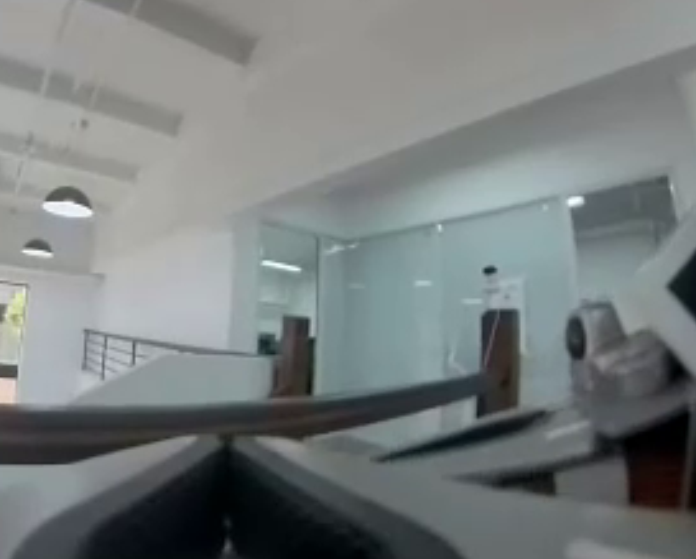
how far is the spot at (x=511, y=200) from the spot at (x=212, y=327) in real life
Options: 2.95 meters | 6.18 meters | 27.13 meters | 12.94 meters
2.95 meters

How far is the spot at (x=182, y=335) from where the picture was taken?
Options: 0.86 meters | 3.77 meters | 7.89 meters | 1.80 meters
3.77 meters

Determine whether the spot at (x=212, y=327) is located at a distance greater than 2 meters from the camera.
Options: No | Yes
Yes

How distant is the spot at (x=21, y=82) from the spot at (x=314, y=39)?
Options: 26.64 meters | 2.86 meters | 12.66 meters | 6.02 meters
2.86 meters

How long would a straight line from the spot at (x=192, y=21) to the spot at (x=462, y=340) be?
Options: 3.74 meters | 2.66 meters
3.74 meters

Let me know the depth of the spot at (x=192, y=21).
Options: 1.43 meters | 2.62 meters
2.62 meters

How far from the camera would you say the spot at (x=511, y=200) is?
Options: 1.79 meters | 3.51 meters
3.51 meters

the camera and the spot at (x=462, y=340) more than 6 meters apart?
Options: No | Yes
No

